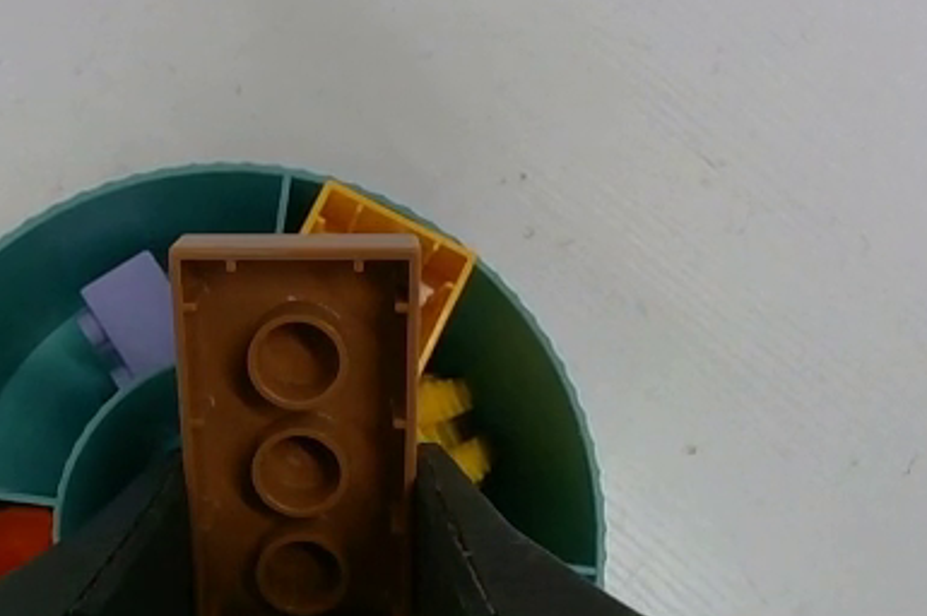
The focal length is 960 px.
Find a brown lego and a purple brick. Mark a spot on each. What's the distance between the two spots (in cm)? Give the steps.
Brown lego: pixel (297, 326), depth ≈ 12.7 cm
Purple brick: pixel (131, 297), depth ≈ 22.4 cm
Gap across the image ≈ 4.4 cm
Depth gap = 22.4 − 12.7 = 9.7 cm
Total distance = √(gap across the image² + depth gap²) = √(4.4² + 9.7²) = 10.7 cm
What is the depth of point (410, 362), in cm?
12.5
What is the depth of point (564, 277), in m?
0.304
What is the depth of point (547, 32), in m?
0.319
